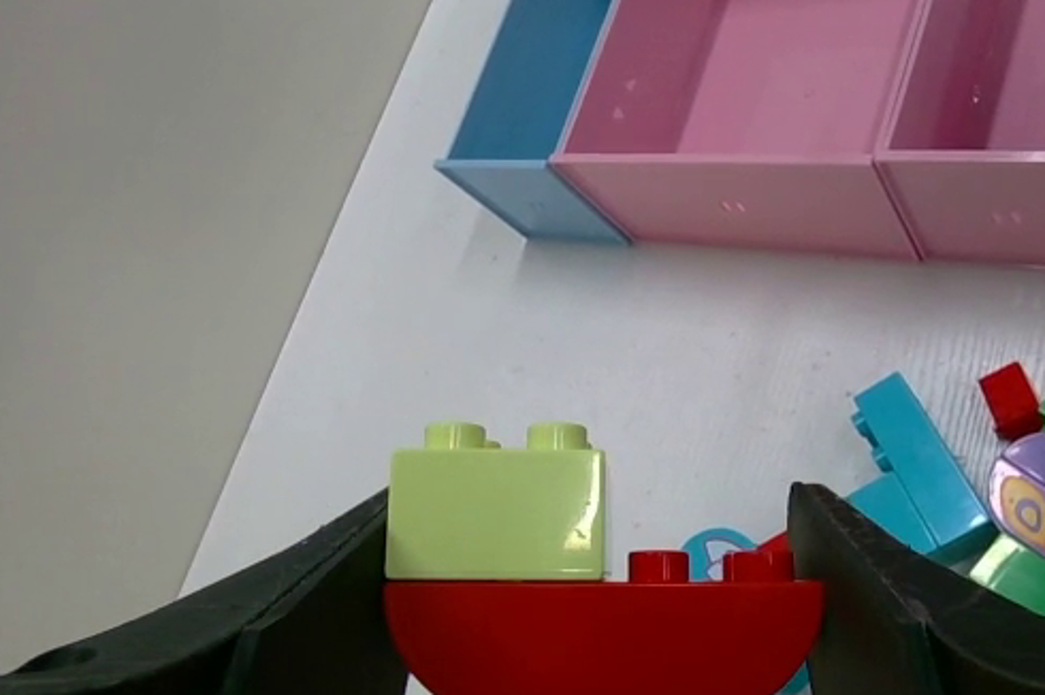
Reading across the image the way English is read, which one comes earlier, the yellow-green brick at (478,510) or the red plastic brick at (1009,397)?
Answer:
the yellow-green brick
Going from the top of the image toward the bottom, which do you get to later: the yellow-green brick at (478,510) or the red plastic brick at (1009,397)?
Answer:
the yellow-green brick
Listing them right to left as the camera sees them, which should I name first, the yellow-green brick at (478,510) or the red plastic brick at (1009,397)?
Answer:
the red plastic brick
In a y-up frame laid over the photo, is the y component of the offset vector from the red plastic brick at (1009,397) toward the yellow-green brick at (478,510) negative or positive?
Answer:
negative
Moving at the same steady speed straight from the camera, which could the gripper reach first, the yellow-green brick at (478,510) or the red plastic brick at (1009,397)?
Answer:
the yellow-green brick
